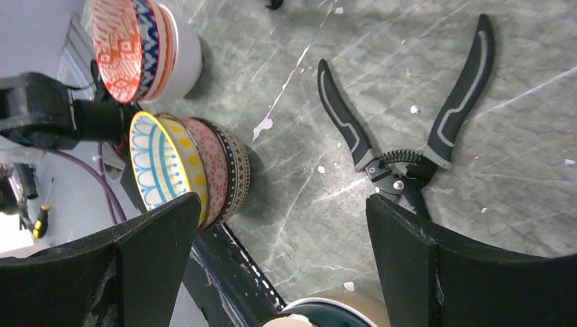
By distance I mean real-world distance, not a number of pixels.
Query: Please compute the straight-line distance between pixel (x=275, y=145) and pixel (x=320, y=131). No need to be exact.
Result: Around 5 cm, point to point.
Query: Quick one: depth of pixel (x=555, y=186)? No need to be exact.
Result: Estimated at 18 cm.
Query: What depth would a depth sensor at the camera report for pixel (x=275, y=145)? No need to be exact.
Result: I'd say 30 cm.
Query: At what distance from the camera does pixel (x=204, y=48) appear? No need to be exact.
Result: That's 36 cm.
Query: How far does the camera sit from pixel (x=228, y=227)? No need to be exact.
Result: Around 35 cm.
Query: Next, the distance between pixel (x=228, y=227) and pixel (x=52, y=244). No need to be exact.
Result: Close to 61 cm.
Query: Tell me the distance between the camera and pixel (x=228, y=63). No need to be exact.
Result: Its depth is about 34 cm.
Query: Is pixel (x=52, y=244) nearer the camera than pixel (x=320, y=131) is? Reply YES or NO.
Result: NO.
